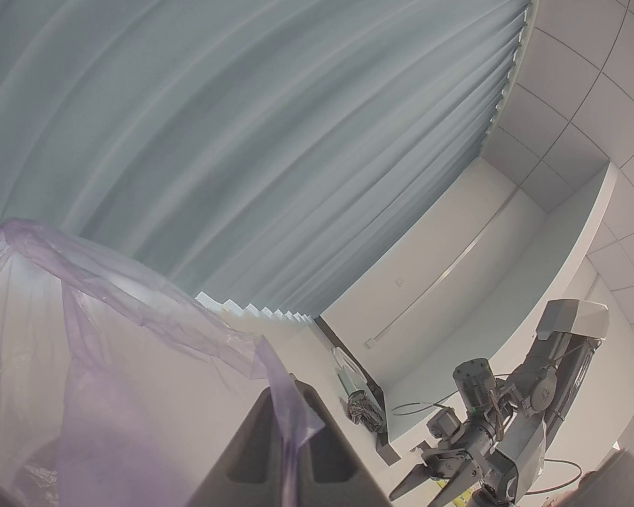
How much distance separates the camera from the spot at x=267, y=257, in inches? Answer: 39.8 in
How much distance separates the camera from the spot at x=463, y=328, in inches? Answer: 80.6 in
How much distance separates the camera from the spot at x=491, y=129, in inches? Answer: 79.9 in
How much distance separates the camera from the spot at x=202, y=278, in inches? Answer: 30.9 in
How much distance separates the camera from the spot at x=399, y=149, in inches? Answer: 44.1 in
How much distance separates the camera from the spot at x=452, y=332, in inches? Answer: 87.0 in
